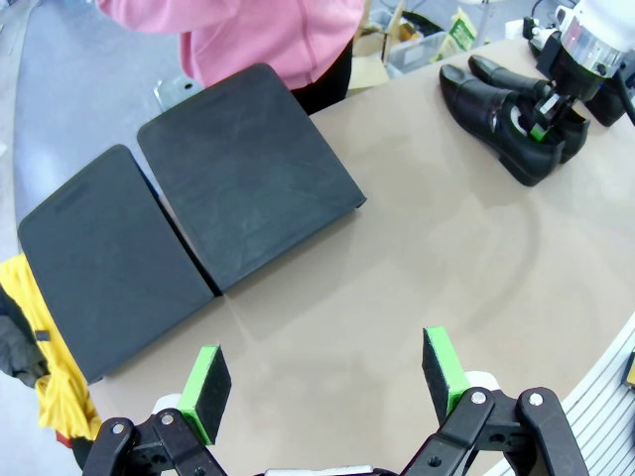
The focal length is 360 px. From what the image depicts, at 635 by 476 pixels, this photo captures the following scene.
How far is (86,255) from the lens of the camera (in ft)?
1.31

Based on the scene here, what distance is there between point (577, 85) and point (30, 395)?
2.19 meters

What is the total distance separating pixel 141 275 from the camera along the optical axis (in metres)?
0.41

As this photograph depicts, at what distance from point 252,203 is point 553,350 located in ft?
1.53

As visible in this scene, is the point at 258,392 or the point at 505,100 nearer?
the point at 258,392

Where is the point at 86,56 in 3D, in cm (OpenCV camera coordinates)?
(-180.5, -146.5, 211.5)

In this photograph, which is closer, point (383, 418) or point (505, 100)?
point (383, 418)

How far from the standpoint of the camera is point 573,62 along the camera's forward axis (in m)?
0.33

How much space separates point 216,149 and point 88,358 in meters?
0.32

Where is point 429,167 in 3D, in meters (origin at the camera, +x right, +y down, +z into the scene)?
(0.174, -0.120, 0.538)

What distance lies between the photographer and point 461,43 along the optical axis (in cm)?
155.4

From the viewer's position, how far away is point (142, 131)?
43.6cm

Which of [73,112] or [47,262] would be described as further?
[73,112]

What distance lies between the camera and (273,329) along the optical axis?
1.501ft

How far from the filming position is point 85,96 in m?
1.93

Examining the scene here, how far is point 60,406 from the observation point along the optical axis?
0.73 meters

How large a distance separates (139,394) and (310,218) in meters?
0.34

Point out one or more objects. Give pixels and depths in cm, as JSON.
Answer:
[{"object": "stand", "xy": [239, 178], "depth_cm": 44.1}, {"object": "table", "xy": [417, 269], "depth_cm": 48.1}]
